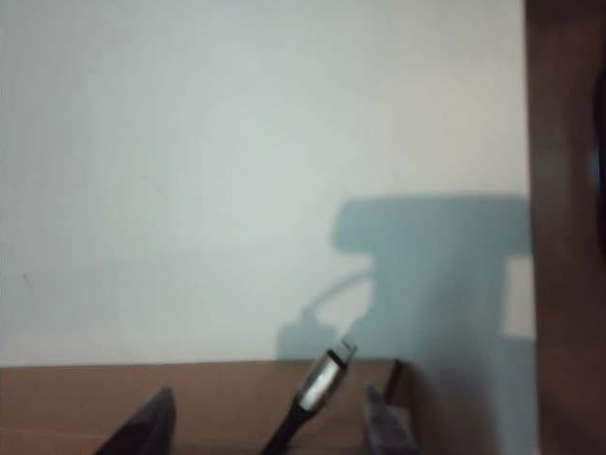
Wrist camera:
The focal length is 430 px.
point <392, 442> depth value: 8 cm
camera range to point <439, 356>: 19 cm
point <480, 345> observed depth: 18 cm
